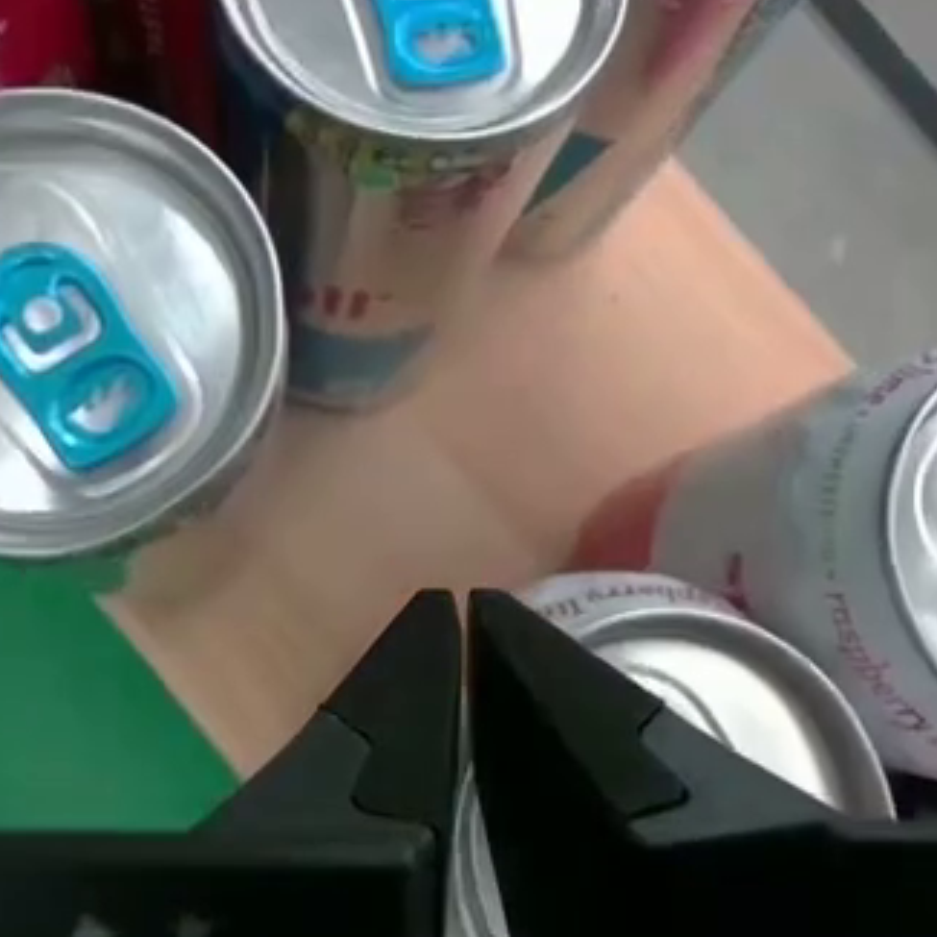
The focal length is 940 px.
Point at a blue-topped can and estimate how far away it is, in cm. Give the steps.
Location: (38, 321)
Edges: (34, 90), (34, 557)
Size in the image = 557 − 90 = 467 px
True size ≈ 5.1 cm
Distance from the camera = focal length × true size ÷ size in the image = 940 × 5.1 ÷ 467 = 10.3 cm
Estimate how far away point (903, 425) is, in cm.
12.3
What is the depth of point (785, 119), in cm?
142.3
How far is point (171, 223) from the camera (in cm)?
10.5
